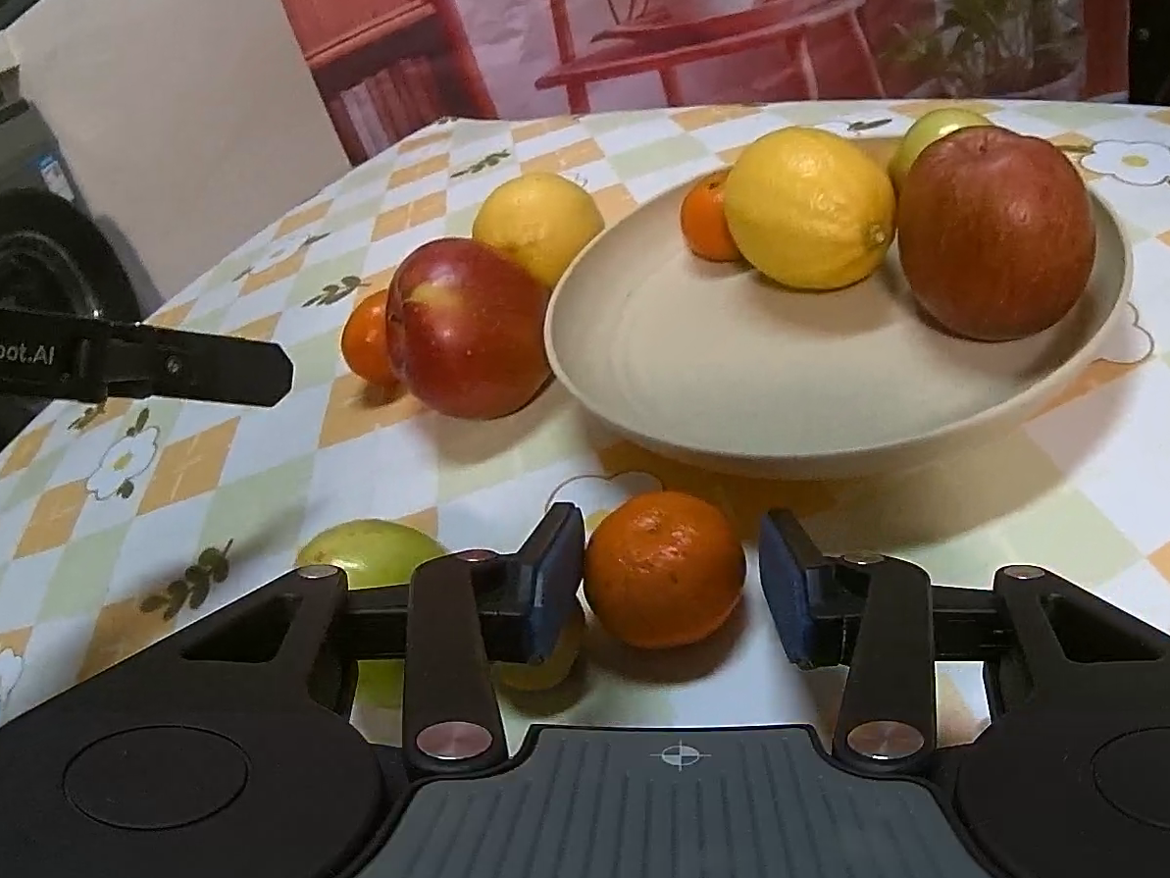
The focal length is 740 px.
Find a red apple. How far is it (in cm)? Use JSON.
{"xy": [462, 312], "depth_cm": 22.8}
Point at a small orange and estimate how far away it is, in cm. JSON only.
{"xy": [664, 560], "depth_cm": 12.9}
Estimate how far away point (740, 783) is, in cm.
5.3
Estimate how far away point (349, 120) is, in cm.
86.1
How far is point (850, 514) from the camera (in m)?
0.179
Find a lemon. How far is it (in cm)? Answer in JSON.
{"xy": [811, 210], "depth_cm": 22.1}
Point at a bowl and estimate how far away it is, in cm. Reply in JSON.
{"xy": [724, 370], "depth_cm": 23.6}
